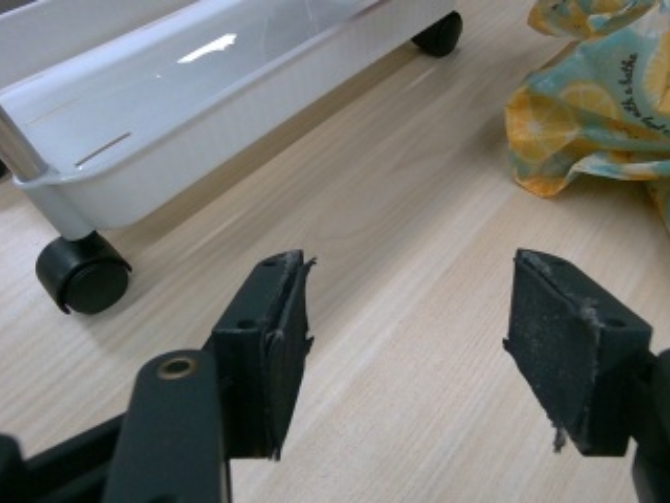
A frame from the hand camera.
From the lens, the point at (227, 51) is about 348 mm away.
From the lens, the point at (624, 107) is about 205 mm away.
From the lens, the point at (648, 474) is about 63 mm away.
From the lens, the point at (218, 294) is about 244 mm away.
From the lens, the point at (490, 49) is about 370 mm away.
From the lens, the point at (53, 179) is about 198 mm away.
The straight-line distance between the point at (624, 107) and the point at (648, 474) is 197 mm.
